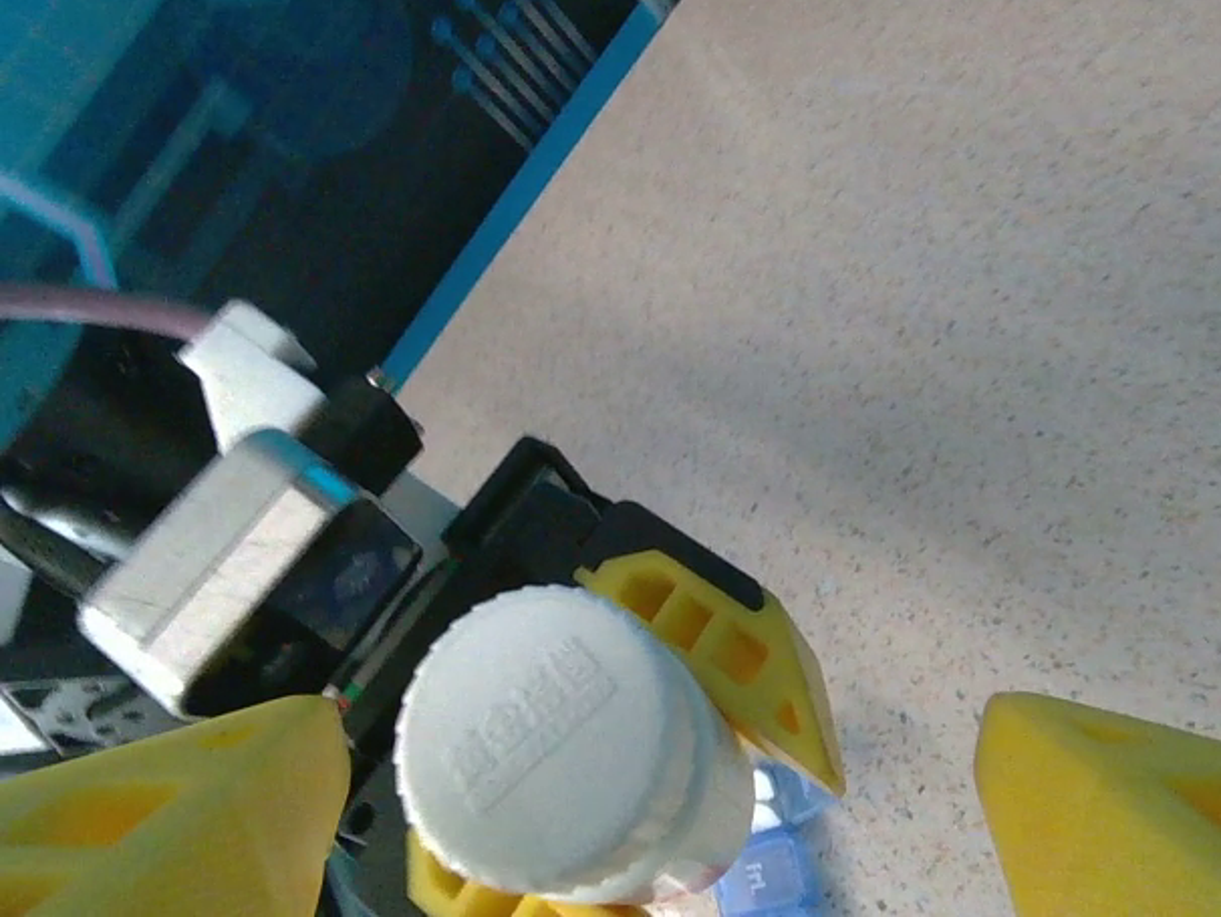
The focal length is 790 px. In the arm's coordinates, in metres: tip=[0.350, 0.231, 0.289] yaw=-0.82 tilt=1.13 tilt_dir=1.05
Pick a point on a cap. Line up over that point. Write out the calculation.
Cap: pixel (545, 766)
Where the gripper would land: (1071, 881)
Offset right in the image ~ -0.018 m
Offset up in the image ~ -0.001 m
Image right, in the arm's axes = (cos(yaw), sin(yaw)) = (cos(-0.82), sin(-0.82)) = (0.682, -0.731)
Image up, in the arm's axes = (-sin(yaw), cos(yaw)) = (0.731, 0.682)
Move = offset right * image right + offset up * image up = -0.018 * (0.682, -0.731) + (-0.001) * (0.731, 0.682) = (-0.013, 0.012) m
Goal = tip + move = (0.350, 0.231) + (-0.013, 0.012) = (0.337, 0.243) m
Length of the move = sqrt((-0.013)**2 + 0.012**2) = 0.018 m
Lined up to begin with (within 0.02 m)? 0.018 < 0.02, so yes
